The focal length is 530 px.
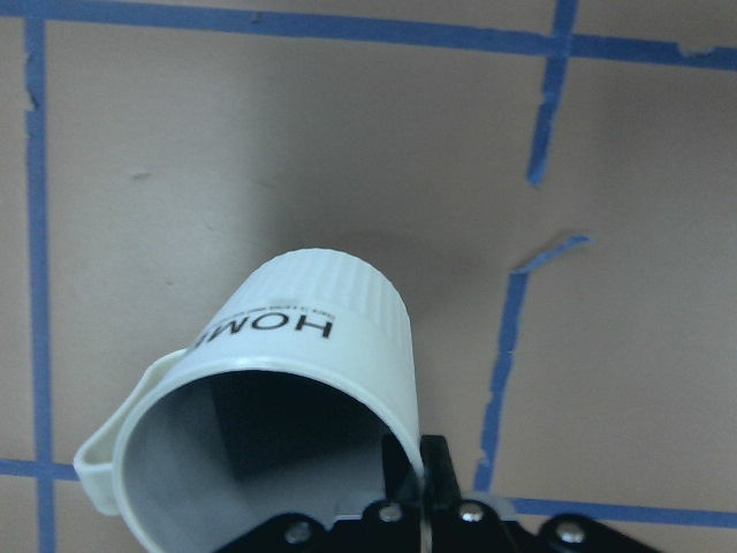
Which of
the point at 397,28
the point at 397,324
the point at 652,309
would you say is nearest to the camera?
the point at 397,324

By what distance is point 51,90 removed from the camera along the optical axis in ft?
0.805

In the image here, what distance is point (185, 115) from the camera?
0.814ft

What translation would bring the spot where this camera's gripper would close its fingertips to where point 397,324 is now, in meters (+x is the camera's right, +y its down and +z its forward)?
(-0.003, -0.041, 0.028)

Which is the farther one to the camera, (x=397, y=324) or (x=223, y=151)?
(x=223, y=151)

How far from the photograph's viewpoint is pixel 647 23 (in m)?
0.240

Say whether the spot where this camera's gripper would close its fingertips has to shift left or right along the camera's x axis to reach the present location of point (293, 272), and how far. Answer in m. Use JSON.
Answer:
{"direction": "left", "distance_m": 0.039}

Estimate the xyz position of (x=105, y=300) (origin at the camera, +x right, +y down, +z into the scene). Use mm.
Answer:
(-134, 12, 267)

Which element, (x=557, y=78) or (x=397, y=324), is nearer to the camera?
(x=397, y=324)

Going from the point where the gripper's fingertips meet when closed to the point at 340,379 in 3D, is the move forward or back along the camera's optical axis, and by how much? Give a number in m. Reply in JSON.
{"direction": "back", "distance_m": 0.031}

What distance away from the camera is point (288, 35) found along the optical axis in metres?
0.241

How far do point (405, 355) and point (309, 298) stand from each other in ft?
0.129

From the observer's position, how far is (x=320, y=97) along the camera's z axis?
246 millimetres

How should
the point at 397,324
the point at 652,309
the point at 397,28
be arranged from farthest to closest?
the point at 652,309
the point at 397,28
the point at 397,324

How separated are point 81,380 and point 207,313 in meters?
0.077

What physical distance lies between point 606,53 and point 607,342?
13.9 centimetres

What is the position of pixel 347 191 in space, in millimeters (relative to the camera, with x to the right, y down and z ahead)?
(-13, -40, 256)

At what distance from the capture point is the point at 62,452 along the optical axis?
0.934 ft

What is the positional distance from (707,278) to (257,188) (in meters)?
0.227

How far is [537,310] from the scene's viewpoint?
0.881 feet

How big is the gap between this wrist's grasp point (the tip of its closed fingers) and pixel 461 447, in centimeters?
13.3

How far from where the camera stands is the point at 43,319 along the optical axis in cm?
26.9

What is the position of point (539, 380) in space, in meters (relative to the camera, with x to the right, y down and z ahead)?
(0.086, 0.055, 0.276)

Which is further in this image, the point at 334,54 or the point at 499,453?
the point at 499,453

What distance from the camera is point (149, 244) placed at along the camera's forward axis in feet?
0.856

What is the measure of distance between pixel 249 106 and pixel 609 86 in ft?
0.548

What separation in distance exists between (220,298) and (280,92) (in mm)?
104
